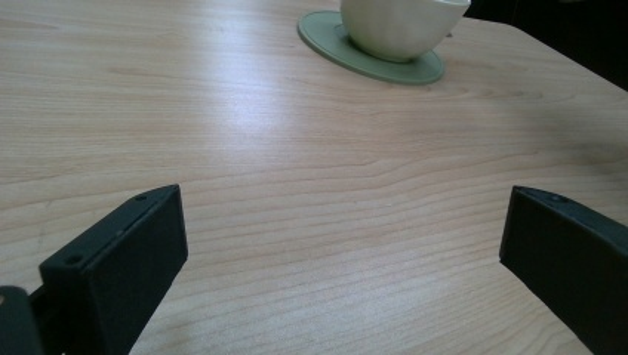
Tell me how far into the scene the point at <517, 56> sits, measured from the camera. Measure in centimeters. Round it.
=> 45cm
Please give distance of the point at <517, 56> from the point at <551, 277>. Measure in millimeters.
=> 484mm
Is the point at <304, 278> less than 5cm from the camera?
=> nope
